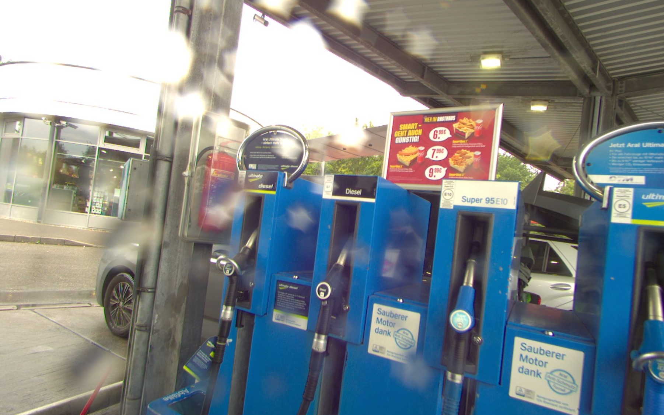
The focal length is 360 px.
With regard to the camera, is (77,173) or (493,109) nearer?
(493,109)

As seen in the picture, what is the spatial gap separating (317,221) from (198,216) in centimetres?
60

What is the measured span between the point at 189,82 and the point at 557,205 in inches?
86.6

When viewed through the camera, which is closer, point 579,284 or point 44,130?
point 579,284

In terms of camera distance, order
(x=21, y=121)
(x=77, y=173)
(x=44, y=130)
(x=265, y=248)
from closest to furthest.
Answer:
(x=265, y=248) → (x=21, y=121) → (x=44, y=130) → (x=77, y=173)

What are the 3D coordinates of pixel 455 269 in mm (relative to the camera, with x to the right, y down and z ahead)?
(777, 375, 2298)

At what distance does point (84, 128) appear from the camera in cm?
1389

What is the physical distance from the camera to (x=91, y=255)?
336 inches

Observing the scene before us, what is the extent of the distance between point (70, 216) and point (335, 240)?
14540 mm

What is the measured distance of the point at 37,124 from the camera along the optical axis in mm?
14319

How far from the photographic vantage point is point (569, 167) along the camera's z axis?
14067mm

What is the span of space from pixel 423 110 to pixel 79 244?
10946 millimetres

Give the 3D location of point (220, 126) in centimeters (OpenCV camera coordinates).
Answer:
(-60, -42, 195)

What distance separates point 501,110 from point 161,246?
3318 millimetres

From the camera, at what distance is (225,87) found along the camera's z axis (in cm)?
195

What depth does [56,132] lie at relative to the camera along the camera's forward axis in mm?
12938

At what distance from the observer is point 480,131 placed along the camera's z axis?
1.20 meters

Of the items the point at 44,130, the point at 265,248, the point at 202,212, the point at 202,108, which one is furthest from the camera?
the point at 44,130

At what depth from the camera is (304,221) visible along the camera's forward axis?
5.10 feet

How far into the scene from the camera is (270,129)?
1470 mm

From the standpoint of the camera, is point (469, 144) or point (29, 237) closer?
point (469, 144)

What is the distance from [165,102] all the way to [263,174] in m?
1.09

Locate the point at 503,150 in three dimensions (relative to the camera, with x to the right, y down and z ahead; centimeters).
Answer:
(58, -18, 125)
